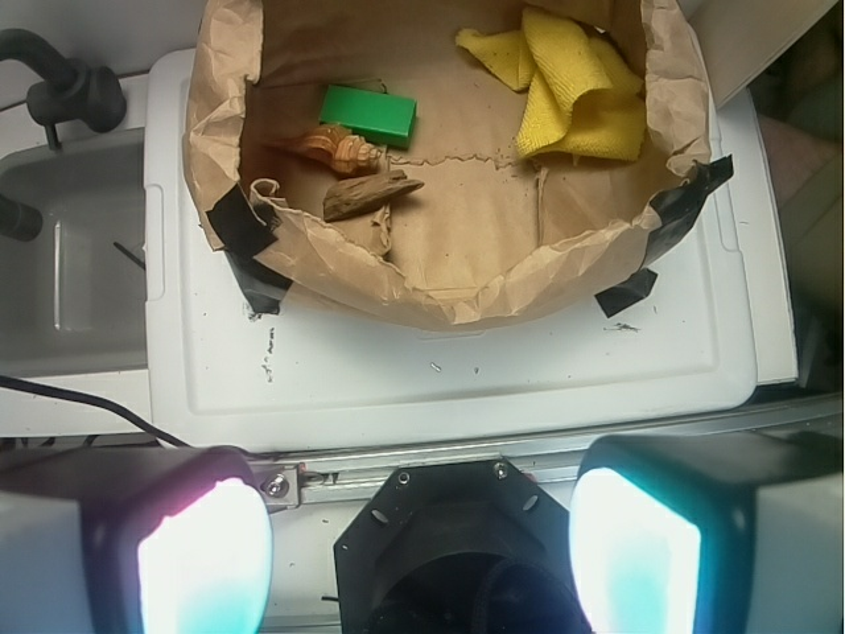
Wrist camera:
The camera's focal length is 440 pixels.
In reality, the green block at column 383, row 118 is 3.1 cm wide.
From where the picture was taken, the green block at column 383, row 118 is about 29.0 cm away.
The estimate for the length of the green block at column 383, row 118 is 6.4 cm.
The direct distance between the brown paper bag at column 503, row 241 and the green block at column 383, row 118 works out to 11.6 cm.
